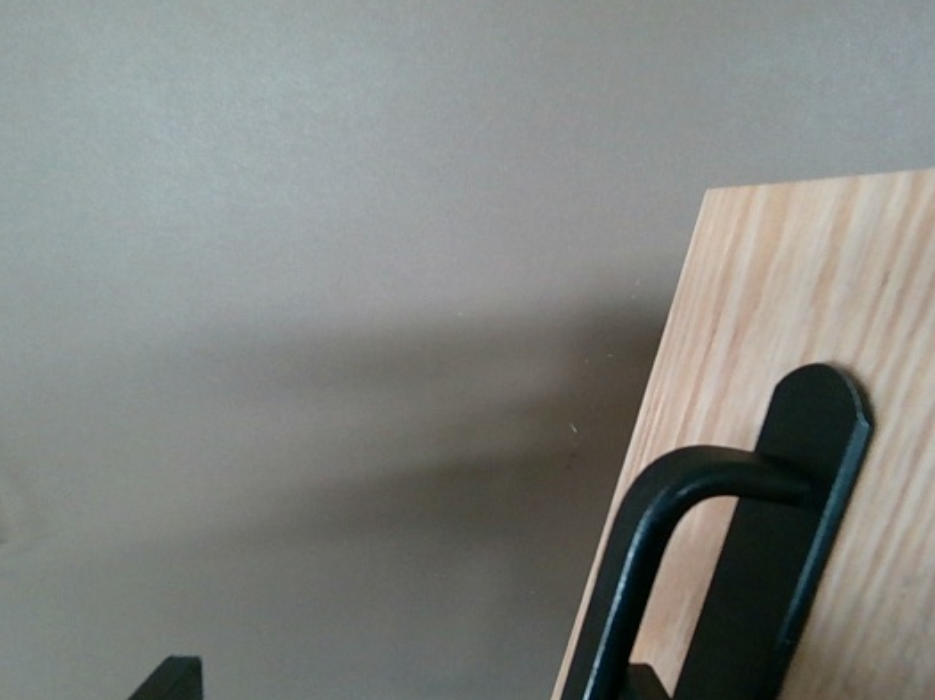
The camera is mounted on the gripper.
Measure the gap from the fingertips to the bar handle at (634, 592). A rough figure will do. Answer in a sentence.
Distance is 59 mm.

